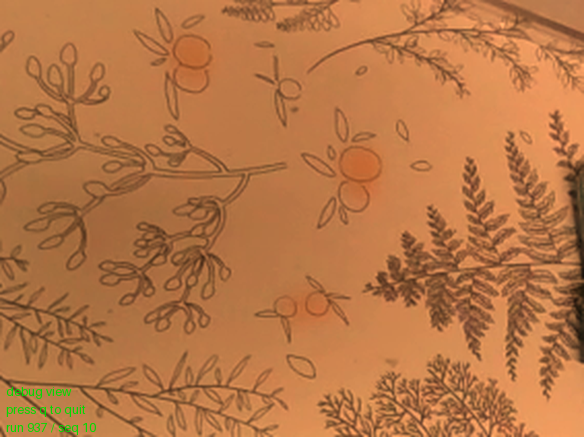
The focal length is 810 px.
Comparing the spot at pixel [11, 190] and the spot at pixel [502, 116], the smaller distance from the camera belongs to the spot at pixel [11, 190].
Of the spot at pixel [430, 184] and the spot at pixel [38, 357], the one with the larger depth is the spot at pixel [430, 184].
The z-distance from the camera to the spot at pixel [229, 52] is 24 centimetres.
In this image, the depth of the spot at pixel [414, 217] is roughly 24 centimetres.
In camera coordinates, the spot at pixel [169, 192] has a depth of 23 centimetres.
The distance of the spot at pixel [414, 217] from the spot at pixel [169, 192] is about 7 centimetres.
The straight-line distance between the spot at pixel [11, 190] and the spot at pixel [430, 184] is 12 centimetres.
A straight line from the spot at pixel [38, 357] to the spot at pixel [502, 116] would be 15 centimetres long.
